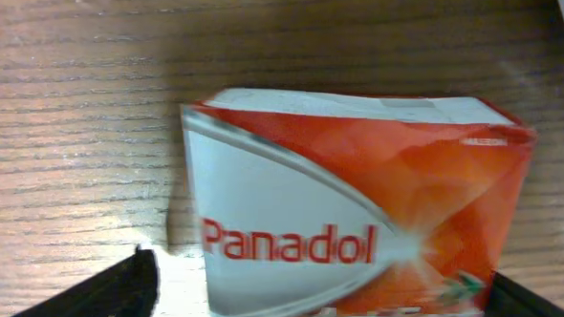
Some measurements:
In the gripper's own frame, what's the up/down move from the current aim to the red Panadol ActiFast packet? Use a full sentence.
For the arm to point straight at the red Panadol ActiFast packet, its up/down shift in the gripper's own frame is 0.04 m up.

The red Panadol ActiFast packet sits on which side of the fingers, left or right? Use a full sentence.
Relative to the end effector, the red Panadol ActiFast packet falls on the right.

